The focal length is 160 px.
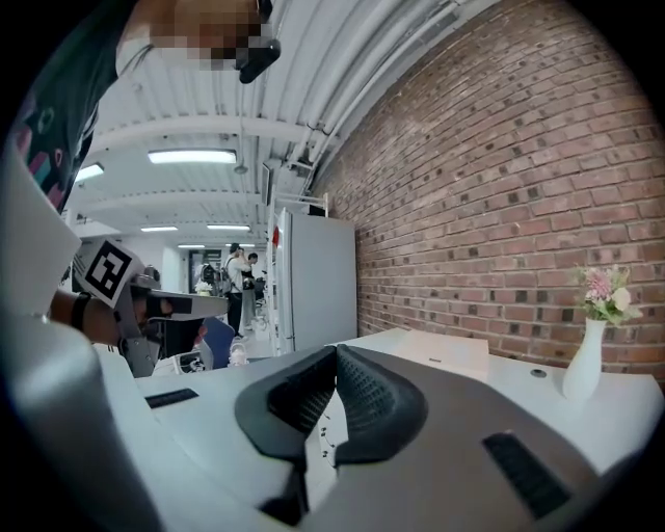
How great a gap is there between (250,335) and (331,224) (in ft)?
9.027

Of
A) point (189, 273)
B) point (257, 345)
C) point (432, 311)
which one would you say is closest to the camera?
point (432, 311)

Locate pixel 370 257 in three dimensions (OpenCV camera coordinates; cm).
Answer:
(28.5, -7.0, 119.8)

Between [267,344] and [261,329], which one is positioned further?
[261,329]

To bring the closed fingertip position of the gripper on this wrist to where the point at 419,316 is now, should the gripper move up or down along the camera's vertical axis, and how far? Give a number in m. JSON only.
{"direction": "down", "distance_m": 0.225}

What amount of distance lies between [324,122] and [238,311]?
3223mm

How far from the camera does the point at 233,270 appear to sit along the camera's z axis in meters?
2.646

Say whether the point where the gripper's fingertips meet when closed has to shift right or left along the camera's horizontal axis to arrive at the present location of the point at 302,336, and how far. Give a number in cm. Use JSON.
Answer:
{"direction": "left", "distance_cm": 20.6}

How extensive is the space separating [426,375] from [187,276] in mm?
5497

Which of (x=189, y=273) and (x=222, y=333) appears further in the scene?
(x=189, y=273)

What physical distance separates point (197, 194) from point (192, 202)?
361 millimetres

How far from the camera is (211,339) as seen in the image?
2.643ft

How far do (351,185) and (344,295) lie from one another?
1.081m

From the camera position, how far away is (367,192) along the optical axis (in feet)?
4.054

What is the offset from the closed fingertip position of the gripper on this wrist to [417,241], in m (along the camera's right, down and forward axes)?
(0.473, -0.191, 0.704)

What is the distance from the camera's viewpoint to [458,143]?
1.739 ft

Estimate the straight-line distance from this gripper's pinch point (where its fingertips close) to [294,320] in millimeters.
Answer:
982

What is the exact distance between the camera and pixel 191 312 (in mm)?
149

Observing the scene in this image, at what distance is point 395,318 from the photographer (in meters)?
0.940

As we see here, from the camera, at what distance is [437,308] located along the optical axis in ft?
2.242

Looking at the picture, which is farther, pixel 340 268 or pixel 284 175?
pixel 284 175

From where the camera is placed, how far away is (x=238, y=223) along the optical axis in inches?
164.46

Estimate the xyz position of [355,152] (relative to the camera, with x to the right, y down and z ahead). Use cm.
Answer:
(22.6, -116.7, 138.8)

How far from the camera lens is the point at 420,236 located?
0.792 m

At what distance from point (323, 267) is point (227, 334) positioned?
2.984ft

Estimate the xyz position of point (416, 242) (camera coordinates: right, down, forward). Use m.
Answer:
(0.463, -0.133, 0.817)

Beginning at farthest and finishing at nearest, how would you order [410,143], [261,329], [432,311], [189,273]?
[189,273] → [261,329] → [410,143] → [432,311]
